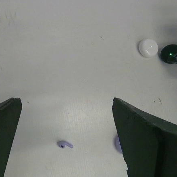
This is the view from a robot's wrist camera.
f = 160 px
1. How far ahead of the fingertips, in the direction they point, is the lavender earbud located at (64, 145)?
24 mm
